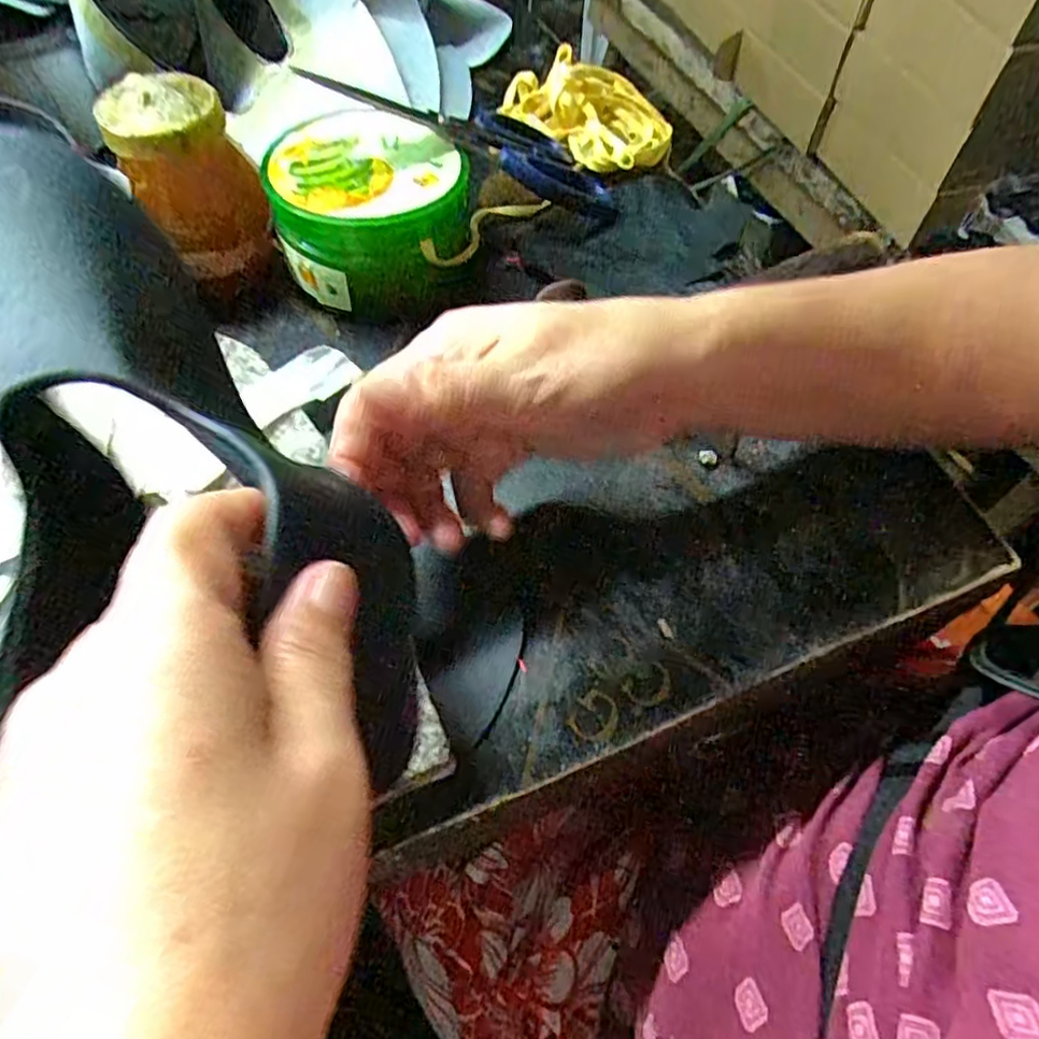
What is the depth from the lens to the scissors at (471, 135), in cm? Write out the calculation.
Opposite edges: (305, 69), (609, 221)
Real size across the line of sight ≈ 18.7 cm
Size in the image = sqrt((609 - 305)^2 + (221 - 69)^2) = 340 px
Focal length ≈ 700 px
Depth = focal length * real size / size in the image = 700 * 18.7 / 340 = 38.5 cm
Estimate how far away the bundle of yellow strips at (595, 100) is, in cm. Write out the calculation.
Opposite edges: (521, 71), (660, 163)
Real size across the line of sight ≈ 10.7 cm
Size in the image = sqrt((660 - 521)^2 + (163 - 71)^2) = 167 px
Depth = focal length * real size / size in the image = 700 * 10.7 / 167 = 44.9 cm
